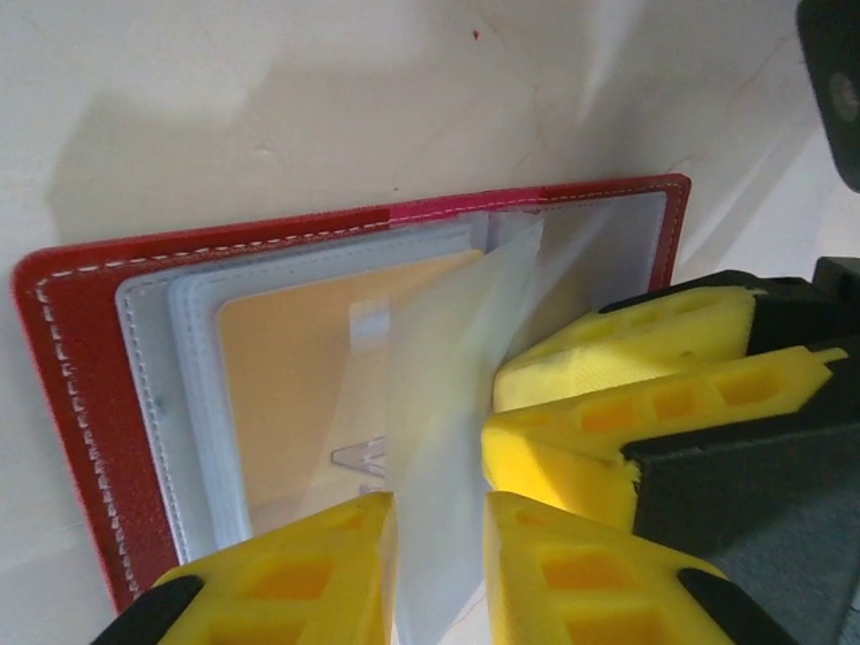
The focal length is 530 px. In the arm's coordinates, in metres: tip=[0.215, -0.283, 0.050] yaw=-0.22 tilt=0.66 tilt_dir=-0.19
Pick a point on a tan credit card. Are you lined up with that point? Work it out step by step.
Tan credit card: pixel (305, 348)
Spot straight below the gripper: (368, 452)
Error right in the image ~ -0.010 m
Error up in the image ~ 0.027 m
Image right, in the arm's axes = (cos(yaw), sin(yaw)) = (cos(-0.22), sin(-0.22)) = (0.976, -0.218)
Image up, in the arm's axes = (-sin(yaw), cos(yaw)) = (0.218, 0.976)
Move = error right * image right + error up * image up = -0.010 * (0.976, -0.218) + 0.027 * (0.218, 0.976) = (-0.004, 0.029) m
Target = tip + move = (0.215, -0.283) + (-0.004, 0.029) = (0.211, -0.254) m
Distance to move = sqrt((-0.004)**2 + 0.029**2) = 0.029 m
Lined up (within 0.02 m)? 0.029 >= 0.02, so no
